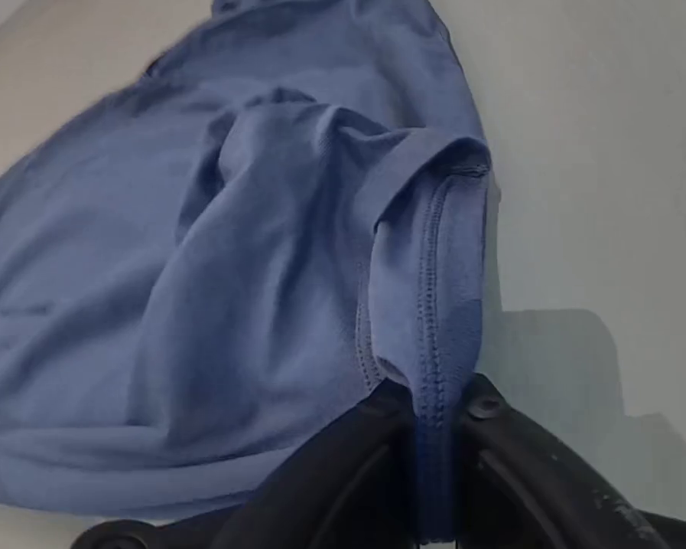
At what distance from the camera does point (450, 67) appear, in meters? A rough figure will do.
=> 0.20
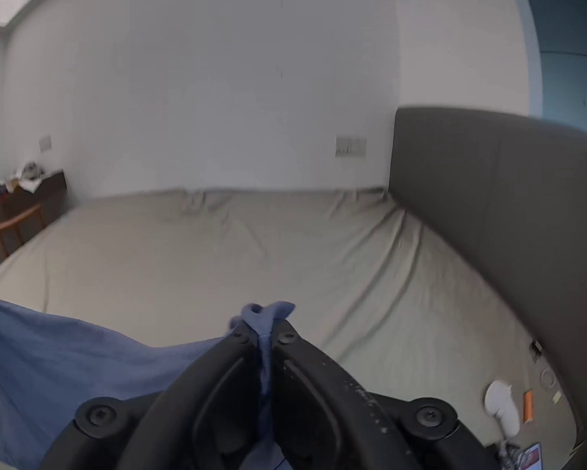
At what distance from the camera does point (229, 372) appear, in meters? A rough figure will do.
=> 0.07
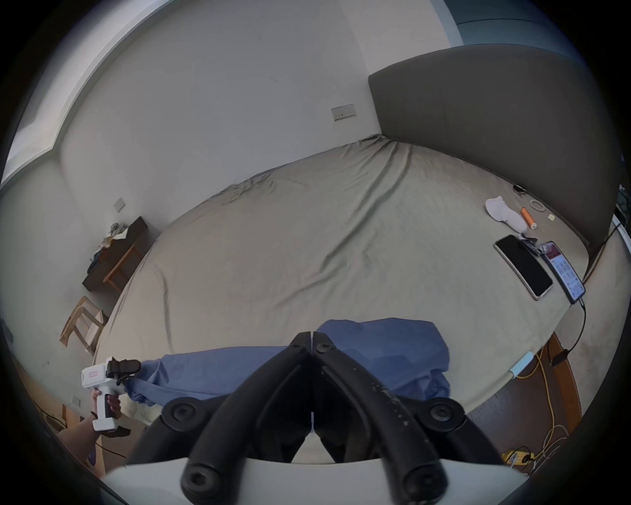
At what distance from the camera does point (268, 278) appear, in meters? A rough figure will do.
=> 0.42
